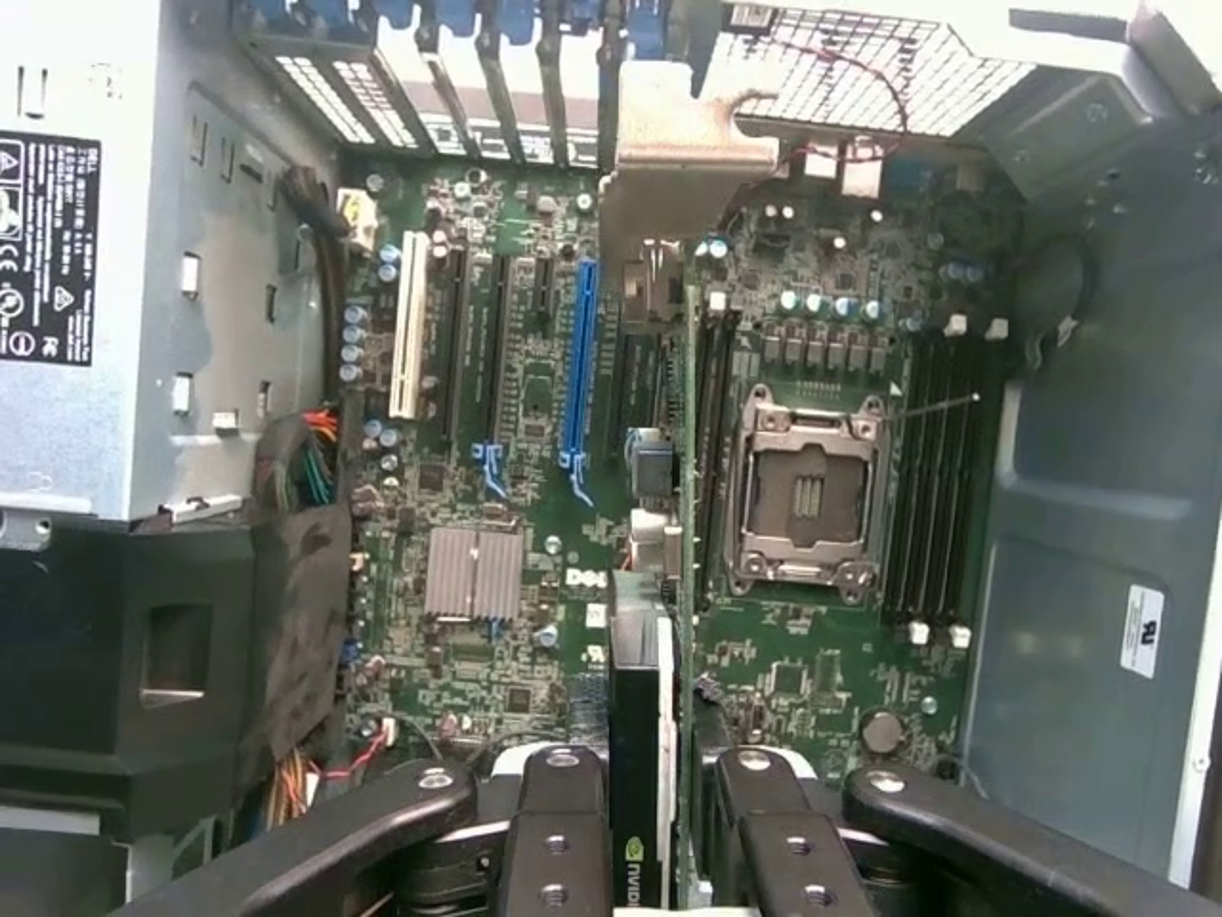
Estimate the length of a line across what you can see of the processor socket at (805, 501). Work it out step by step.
True size: about 8.2 cm
Edge pixels: (798, 581), (813, 411)
Size in the image = sqrt((813 - 798)^2 + (581 - 411)^2) = 171 px
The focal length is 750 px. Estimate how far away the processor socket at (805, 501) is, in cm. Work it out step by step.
Distance from the camera = focal length * true size / size in the image = 750 * 8.2 / 171 = 36.0 cm
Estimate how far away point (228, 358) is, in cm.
27.0
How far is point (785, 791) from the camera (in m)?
0.099
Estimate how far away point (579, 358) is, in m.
0.356
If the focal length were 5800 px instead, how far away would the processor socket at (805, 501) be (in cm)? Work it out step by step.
Distance from the camera = focal length * true size / size in the image = 5800 * 8.2 / 171 = 278.1 cm
